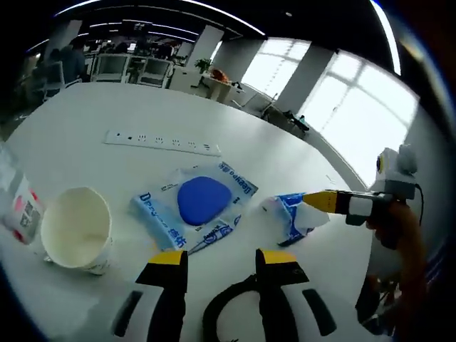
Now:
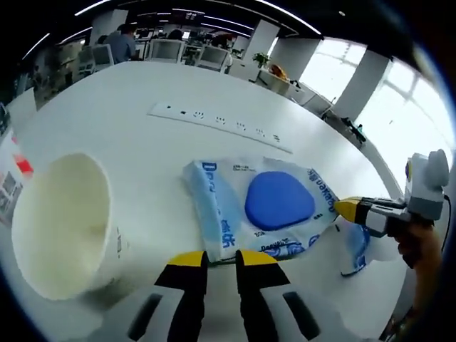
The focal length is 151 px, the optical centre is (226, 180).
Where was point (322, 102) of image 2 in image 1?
[263, 100]
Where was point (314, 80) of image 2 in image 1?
[256, 80]
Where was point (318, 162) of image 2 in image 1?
[258, 162]
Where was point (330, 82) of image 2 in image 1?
[271, 79]
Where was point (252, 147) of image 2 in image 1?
[185, 161]
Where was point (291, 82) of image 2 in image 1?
[233, 84]
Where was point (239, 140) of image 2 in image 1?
[172, 157]
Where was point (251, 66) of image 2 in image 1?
[192, 73]
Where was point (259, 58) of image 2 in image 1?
[201, 64]
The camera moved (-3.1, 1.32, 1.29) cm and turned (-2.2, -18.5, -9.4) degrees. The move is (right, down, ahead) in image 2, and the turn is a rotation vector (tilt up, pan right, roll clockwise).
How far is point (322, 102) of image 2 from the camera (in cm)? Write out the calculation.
Same point in image 1: (263, 100)
Lens distortion: too large to triangulate
Depth by eye: about 194.7 cm
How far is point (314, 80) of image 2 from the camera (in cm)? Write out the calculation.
Same point in image 1: (256, 80)
Lens distortion: too large to triangulate
Depth by eye: about 292.7 cm
